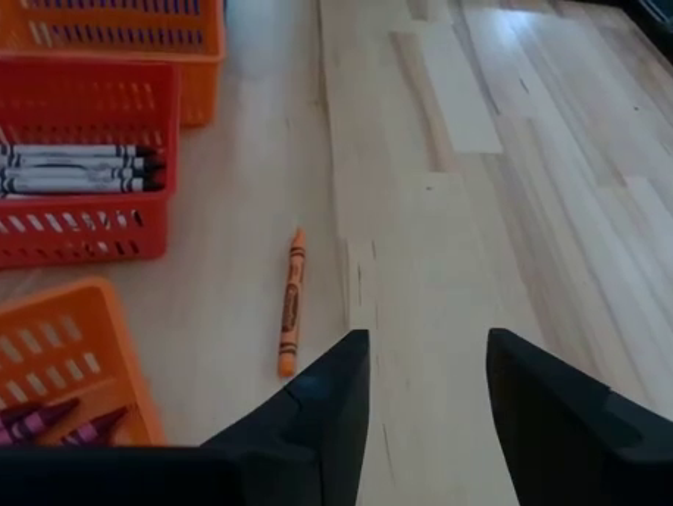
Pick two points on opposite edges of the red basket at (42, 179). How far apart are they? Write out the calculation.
Real size ≈ 10.9 cm
Edge pixels: (42, 61), (42, 265)
Apparent size = 265 − 61 = 204 px
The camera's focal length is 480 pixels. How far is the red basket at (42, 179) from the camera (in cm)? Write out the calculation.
Depth = focal length × real size ÷ apparent size = 480 × 10.9 ÷ 204 = 25.6 cm
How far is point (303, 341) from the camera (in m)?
0.24
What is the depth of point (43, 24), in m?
0.34
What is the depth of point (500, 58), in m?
0.47
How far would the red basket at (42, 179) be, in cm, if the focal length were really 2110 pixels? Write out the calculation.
Depth = focal length × real size ÷ apparent size = 2110 × 10.9 ÷ 204 = 112.7 cm
